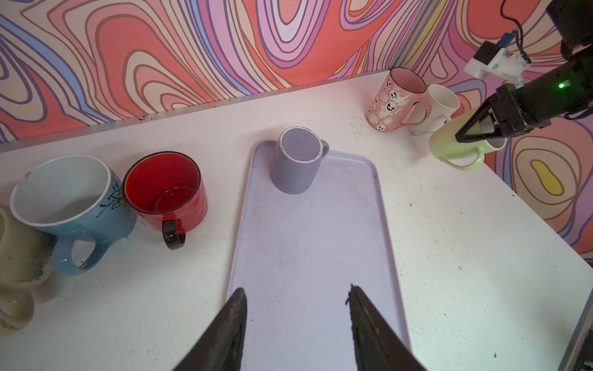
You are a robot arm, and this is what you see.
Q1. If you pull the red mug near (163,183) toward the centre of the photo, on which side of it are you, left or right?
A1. Right.

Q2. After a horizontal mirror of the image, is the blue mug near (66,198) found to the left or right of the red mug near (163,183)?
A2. Right.

